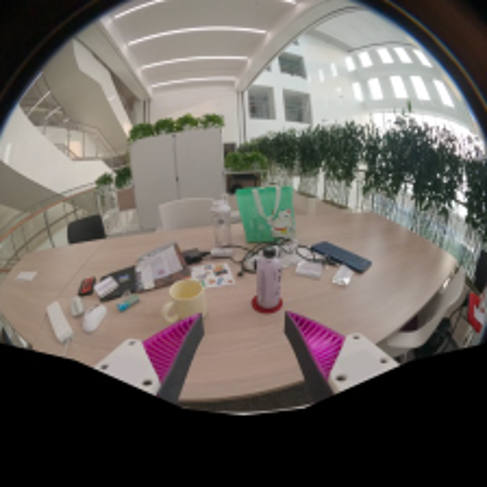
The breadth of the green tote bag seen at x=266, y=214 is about 9.6 in.
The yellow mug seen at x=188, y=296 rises 3.1 in from the table.
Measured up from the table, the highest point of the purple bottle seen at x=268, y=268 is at 6.0 in.
